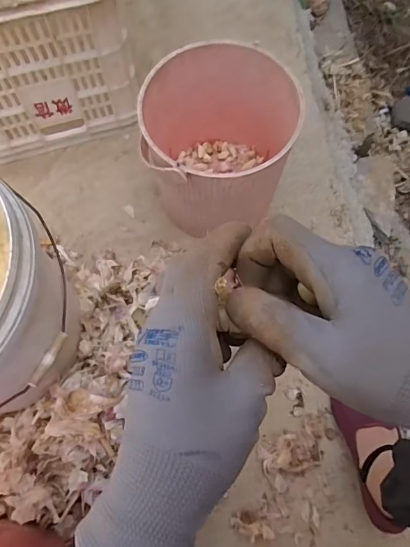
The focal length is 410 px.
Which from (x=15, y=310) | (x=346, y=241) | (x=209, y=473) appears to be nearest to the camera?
(x=209, y=473)

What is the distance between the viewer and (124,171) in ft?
2.901

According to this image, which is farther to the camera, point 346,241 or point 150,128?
point 346,241

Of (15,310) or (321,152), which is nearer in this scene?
(15,310)

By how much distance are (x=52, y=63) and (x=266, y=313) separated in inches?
28.35

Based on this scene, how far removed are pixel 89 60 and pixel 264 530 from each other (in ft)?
2.732

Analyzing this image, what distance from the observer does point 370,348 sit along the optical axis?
0.629ft

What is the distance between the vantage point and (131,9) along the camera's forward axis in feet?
3.349

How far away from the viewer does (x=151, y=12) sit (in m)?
1.024

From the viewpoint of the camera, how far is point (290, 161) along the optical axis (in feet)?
2.929

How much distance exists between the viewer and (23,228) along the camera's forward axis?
1.513 ft

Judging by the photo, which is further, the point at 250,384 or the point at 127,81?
the point at 127,81

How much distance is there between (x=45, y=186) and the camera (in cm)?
84.4

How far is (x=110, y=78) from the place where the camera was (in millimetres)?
789

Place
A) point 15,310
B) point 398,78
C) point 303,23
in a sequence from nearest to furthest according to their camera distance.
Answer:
1. point 15,310
2. point 303,23
3. point 398,78

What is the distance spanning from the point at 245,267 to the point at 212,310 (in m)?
0.038

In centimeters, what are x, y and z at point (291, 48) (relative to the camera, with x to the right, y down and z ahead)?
(20.0, -52.1, 95.7)

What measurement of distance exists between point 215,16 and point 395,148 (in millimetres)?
632

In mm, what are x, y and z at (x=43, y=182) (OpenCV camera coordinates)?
(-331, -186, 847)

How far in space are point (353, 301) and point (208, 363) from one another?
7.4 centimetres

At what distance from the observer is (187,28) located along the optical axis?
101.8 centimetres

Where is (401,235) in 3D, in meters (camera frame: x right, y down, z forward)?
(0.460, -0.089, 0.969)
